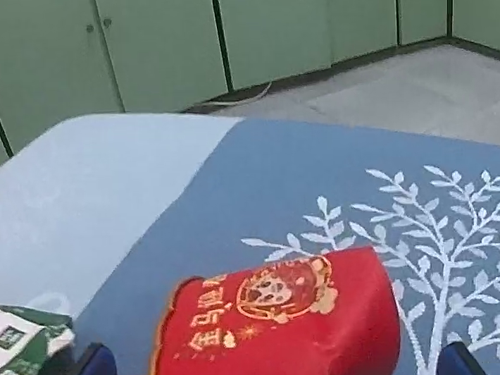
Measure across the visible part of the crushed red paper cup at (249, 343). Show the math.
Real size ~ 7.8 cm
Opposite edges: (151, 362), (398, 315)
Size in pixels = sqrt((398 - 151)**2 + (362 - 315)**2) = 251 px
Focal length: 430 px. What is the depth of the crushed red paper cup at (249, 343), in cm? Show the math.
Depth = focal length * real size / size in pixels = 430 * 7.8 / 251 = 13.4 cm
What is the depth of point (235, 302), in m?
0.149
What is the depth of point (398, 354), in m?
0.127
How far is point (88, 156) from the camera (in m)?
0.336
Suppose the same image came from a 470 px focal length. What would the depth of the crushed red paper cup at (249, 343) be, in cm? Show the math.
Depth = focal length * real size / size in pixels = 470 * 7.8 / 251 = 14.6 cm
